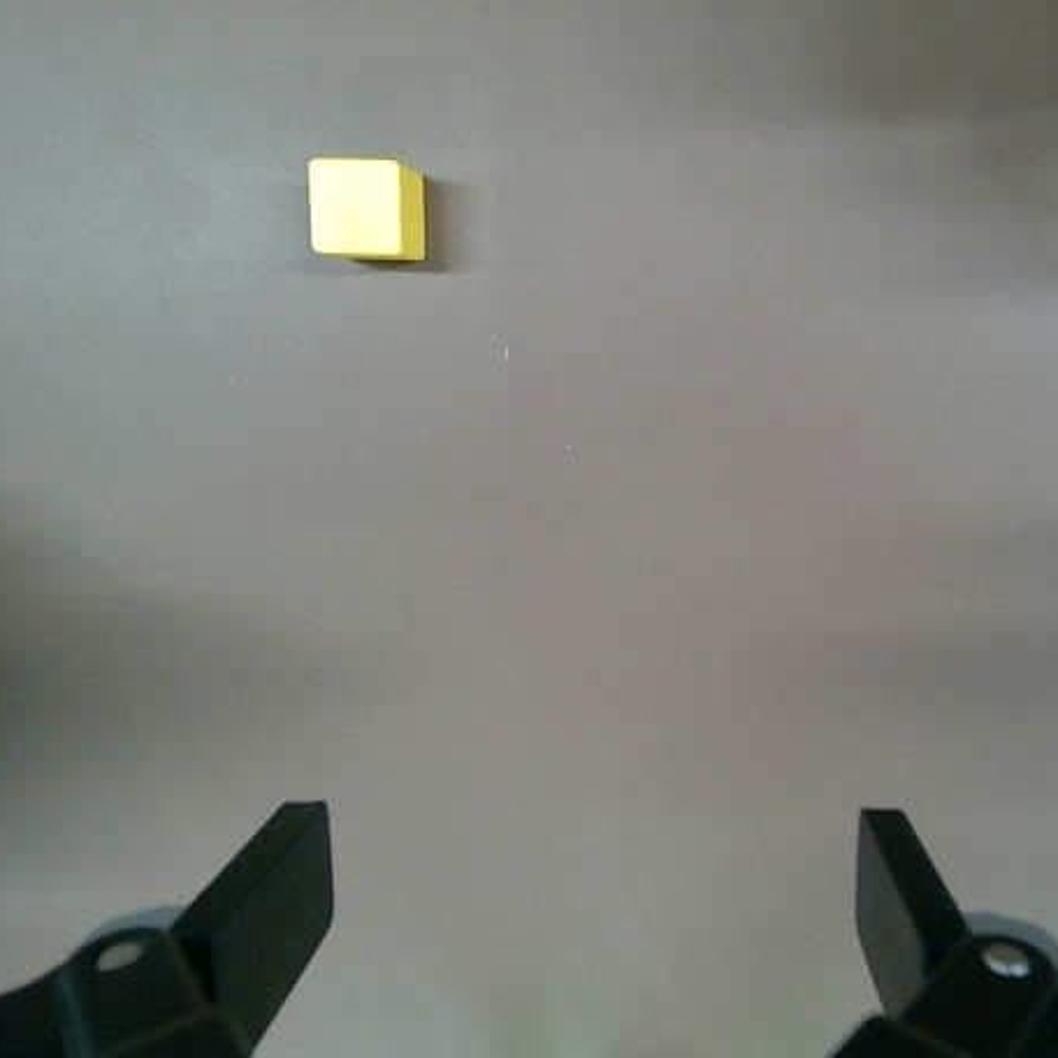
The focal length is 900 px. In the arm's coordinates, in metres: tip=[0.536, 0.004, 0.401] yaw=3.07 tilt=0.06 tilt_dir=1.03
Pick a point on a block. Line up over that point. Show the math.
Block: at (370, 209)
Going straight down, the gripper lands at: (656, 491)
Offset right in the picture ~ -0.153 m
Offset up in the picture ~ 0.163 m
Picture right, in the arm's axes = (cos(yaw), sin(yaw)) = (cos(3.07), sin(3.07)) = (-0.997, 0.072)
Picture up, in the arm's axes = (-sin(yaw), cos(yaw)) = (-0.072, -0.997)
Move = offset right * picture right + offset up * picture up = -0.153 * (-0.997, 0.072) + 0.163 * (-0.072, -0.997) = (0.141, -0.174) m
New position = tip + move = (0.536, 0.004) + (0.141, -0.174) = (0.677, -0.170) m
Length of the move = sqrt(0.141**2 + (-0.174)**2) = 0.224 m
Lined up before the move (within 0.02 m)? 0.224 >= 0.02, so no
